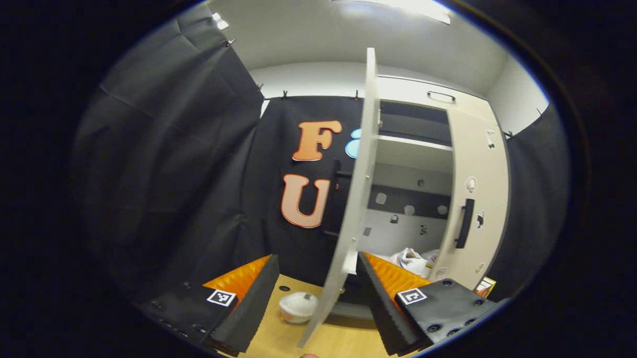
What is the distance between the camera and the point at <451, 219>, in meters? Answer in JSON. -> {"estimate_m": 0.321}
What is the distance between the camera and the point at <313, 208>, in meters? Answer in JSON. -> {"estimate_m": 0.906}
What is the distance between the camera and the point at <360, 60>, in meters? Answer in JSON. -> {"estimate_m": 1.515}
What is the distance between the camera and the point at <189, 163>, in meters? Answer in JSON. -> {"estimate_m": 0.541}
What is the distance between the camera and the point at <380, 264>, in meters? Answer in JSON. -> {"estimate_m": 0.115}
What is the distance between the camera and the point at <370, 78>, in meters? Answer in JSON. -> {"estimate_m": 0.238}
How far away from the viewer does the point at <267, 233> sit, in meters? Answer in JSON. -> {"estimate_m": 0.972}
